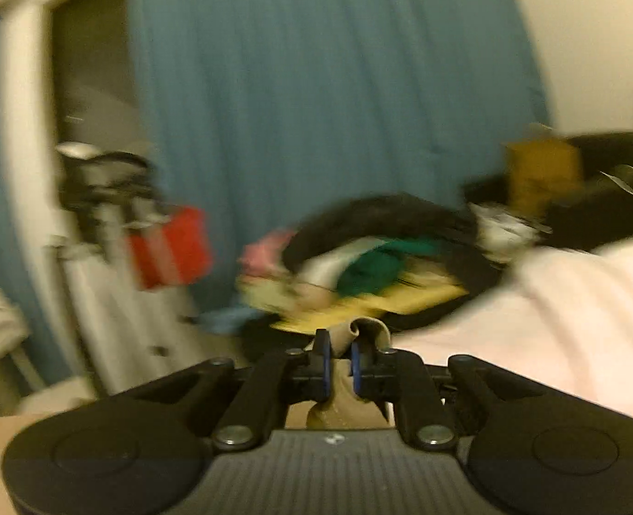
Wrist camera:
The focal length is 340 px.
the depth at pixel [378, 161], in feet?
Approximately 4.2 ft.

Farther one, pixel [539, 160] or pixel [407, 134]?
Pixel [407, 134].

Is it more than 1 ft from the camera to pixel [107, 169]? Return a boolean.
True

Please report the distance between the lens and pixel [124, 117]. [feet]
Approximately 4.4 ft.

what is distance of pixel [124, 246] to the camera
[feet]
Approximately 2.5 ft.

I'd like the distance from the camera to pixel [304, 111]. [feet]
Approximately 4.0 ft.

